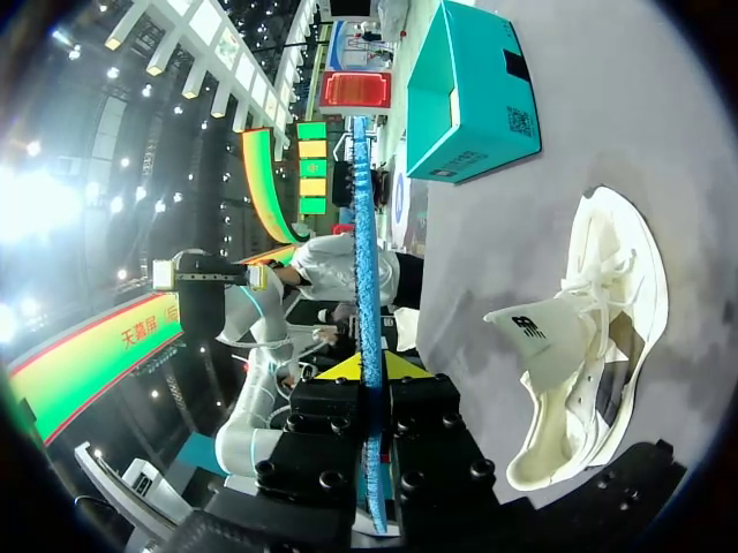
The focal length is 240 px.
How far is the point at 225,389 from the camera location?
523.0cm

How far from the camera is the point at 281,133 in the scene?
695.7cm

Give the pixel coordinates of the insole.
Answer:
[367, 289]

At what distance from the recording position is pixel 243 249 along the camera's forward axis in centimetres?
673.5

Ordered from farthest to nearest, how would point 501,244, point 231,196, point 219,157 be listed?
1. point 231,196
2. point 219,157
3. point 501,244

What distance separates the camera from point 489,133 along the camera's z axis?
0.855 feet

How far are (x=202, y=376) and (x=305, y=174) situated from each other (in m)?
6.535

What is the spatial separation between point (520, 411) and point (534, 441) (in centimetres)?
16.3

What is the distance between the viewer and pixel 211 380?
482.9 centimetres

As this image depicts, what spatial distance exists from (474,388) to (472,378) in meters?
0.026

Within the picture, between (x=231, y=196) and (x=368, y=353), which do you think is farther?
(x=231, y=196)

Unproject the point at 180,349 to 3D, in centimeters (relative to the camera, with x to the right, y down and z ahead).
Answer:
(-447.5, 195.4, 407.7)

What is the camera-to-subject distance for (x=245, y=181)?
21.158ft

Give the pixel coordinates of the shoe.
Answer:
(588, 347)

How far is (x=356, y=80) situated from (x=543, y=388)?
796.1 centimetres

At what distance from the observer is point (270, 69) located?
5.816 m

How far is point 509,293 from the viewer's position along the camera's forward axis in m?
0.372

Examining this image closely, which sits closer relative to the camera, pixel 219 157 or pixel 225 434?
pixel 225 434

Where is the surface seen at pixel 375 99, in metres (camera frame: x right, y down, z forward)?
(0.028, -4.830, 5.964)
